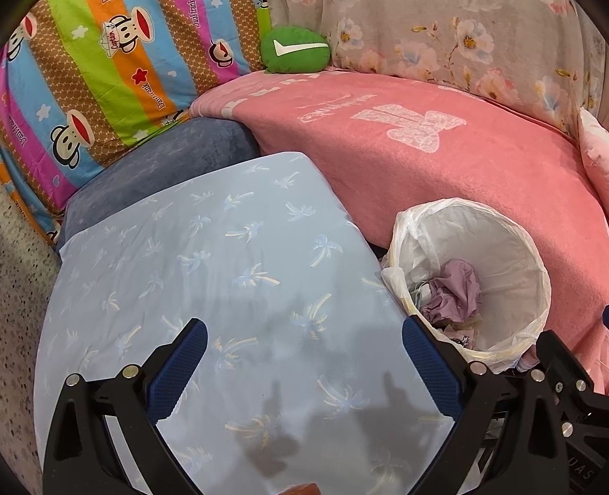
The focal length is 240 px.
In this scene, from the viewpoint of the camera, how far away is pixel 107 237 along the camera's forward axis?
0.409m

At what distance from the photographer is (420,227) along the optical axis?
0.328 metres

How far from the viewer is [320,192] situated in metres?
0.392

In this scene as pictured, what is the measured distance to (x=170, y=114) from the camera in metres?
0.840

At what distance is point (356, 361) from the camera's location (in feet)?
0.704

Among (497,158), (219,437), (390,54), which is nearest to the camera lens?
(219,437)

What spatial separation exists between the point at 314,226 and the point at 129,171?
2.359 ft

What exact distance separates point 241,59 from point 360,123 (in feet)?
2.931

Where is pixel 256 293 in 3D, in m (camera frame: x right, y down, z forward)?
(-0.057, 0.054, 0.280)

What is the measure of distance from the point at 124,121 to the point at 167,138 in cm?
21.3

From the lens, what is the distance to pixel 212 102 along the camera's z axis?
2.652 feet

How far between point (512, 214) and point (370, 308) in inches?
10.90

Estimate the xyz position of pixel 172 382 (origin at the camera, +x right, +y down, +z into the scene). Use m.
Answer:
(-0.050, 0.050, 0.071)

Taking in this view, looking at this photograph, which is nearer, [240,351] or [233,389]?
[233,389]

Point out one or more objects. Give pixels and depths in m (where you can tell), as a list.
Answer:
- striped monkey-print pillow (93, 100)
- light blue palm-print cloth (205, 267): 0.316 m

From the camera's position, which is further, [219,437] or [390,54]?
[390,54]

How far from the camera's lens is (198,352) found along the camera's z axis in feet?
0.321

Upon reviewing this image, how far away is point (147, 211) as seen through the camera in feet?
1.433
